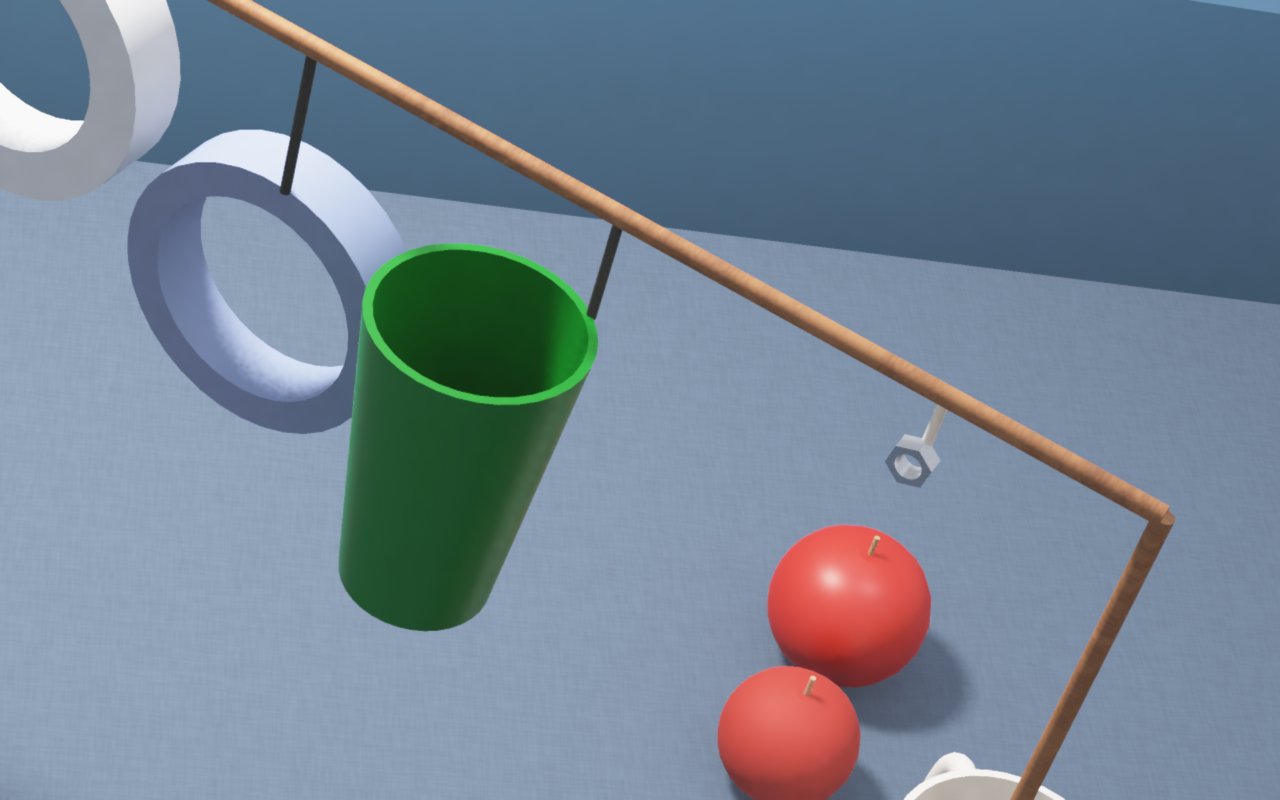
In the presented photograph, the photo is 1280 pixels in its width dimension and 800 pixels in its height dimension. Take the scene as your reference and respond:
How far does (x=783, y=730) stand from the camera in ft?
3.939

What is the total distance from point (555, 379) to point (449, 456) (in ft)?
0.176

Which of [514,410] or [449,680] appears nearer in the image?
[514,410]

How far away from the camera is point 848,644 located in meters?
1.256

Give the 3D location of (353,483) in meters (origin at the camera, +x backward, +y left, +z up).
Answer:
(-0.894, 0.088, -0.026)

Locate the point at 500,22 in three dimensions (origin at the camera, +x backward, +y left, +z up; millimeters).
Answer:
(-1562, 75, 203)

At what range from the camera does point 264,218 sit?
144.1cm

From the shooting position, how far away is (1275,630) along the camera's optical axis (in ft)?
4.574

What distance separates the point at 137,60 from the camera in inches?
36.41

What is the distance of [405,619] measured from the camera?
915mm

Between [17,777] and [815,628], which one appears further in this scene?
[815,628]

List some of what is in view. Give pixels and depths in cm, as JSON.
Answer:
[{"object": "nut", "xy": [905, 468], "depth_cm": 84.7}]

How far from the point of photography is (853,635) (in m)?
1.254

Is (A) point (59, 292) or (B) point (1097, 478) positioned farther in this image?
(A) point (59, 292)

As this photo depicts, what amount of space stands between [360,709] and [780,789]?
0.179 meters

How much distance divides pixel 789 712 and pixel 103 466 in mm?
328

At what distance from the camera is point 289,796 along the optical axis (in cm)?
117.9

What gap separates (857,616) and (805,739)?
7.5cm
